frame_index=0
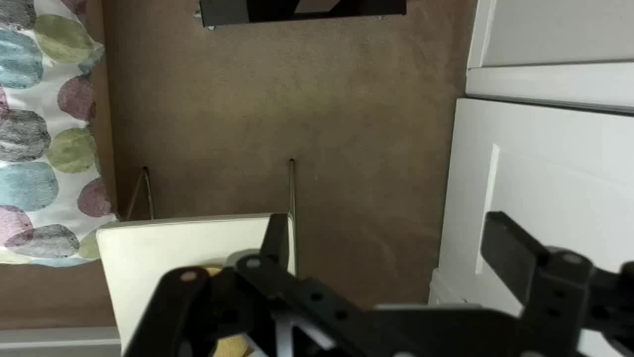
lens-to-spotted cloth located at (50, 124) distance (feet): 3
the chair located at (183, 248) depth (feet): 3
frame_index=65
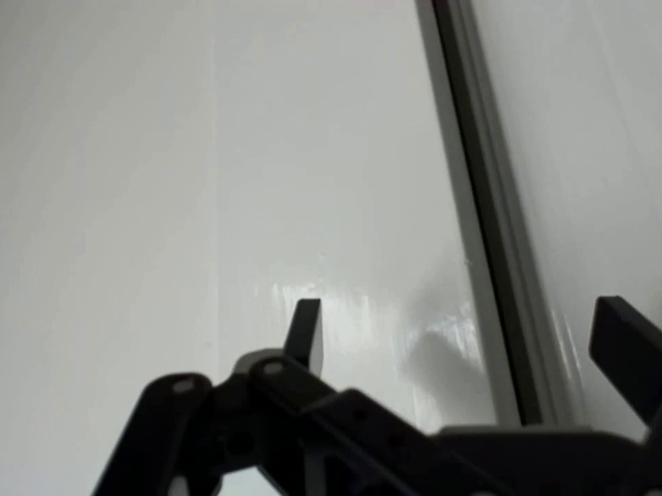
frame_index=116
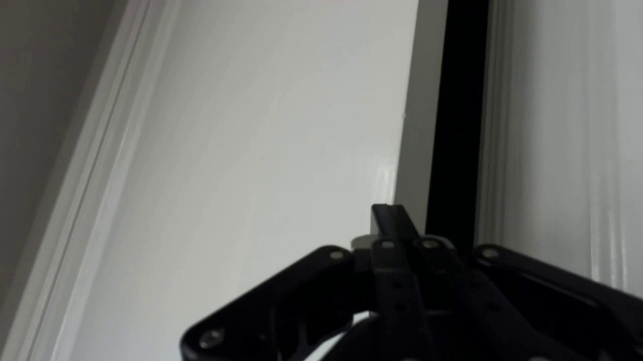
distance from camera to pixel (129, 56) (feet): 3
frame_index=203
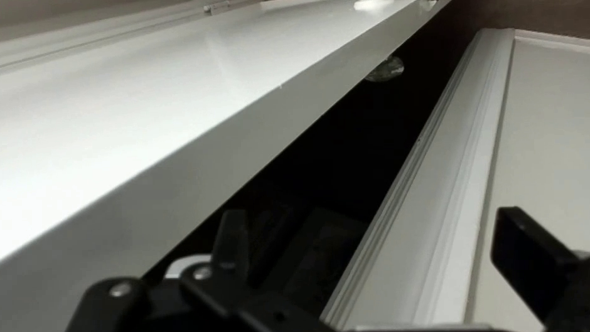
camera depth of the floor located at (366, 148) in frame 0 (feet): 5
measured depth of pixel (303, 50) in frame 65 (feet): 1
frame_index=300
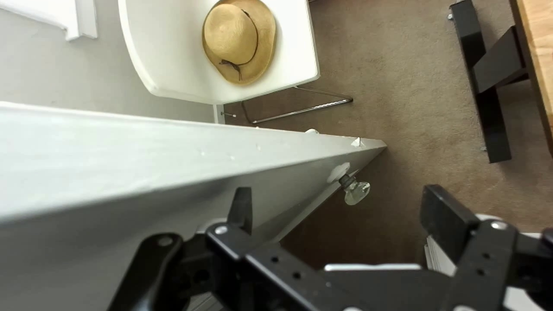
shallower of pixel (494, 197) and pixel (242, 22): pixel (242, 22)
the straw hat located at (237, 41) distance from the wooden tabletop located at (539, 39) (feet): 3
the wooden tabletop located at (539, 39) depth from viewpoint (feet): 2
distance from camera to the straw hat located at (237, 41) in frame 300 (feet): 4
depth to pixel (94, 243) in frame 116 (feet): 2
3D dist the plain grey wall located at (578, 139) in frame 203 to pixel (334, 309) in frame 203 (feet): 2
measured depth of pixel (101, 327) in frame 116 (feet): 2
